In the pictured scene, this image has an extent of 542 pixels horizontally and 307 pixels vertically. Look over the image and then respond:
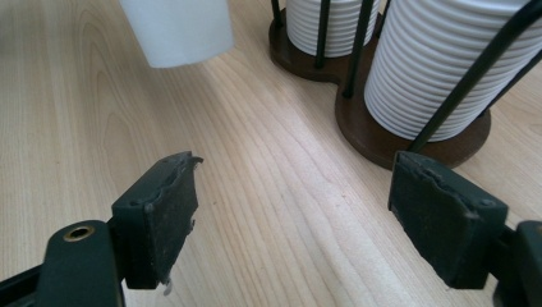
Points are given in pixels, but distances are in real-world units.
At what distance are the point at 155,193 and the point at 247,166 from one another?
5.25 inches

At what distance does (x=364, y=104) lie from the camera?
0.207m

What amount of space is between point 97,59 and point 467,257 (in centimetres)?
32.9

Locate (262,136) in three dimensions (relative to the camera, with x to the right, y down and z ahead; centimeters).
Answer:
(-0.5, -1.4, 21.5)

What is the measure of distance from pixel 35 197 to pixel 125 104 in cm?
9.9

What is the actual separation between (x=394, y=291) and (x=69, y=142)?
26.3 centimetres

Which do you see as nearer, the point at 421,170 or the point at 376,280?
the point at 421,170

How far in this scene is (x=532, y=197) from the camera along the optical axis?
0.175m

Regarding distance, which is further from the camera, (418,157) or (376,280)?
(376,280)

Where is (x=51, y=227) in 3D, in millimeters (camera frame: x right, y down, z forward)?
(-154, 51, 194)

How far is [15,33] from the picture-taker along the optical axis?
0.311 meters

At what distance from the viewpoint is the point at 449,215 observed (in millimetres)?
70

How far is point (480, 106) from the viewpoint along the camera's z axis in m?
0.162

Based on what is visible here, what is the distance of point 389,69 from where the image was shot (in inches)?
6.45

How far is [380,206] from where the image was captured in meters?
0.180

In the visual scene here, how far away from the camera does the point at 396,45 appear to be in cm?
15.0
